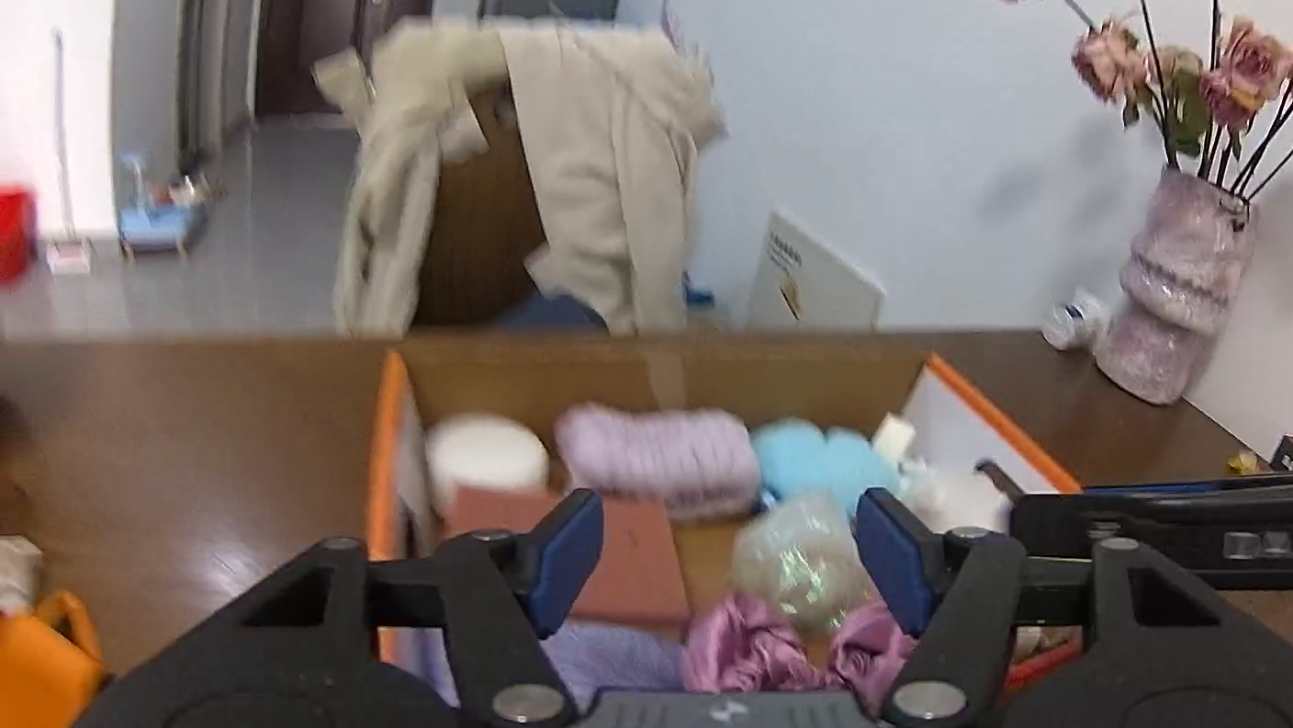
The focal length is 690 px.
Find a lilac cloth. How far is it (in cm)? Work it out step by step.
Location: (696, 460)
Endpoints: (562, 459), (759, 467)
Span in pixels = √((759 - 562)² + (467 - 459)²) = 197 px
Actual span ≈ 10.0 cm
Distance from the camera = focal length × actual span / span in pixels = 690 × 10.0 / 197 = 35.0 cm
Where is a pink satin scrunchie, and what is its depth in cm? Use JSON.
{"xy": [742, 643], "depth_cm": 24.1}
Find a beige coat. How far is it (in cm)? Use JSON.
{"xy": [620, 117], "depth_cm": 94.3}
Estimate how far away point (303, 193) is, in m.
2.599
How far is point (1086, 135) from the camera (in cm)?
80.5
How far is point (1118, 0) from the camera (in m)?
0.725
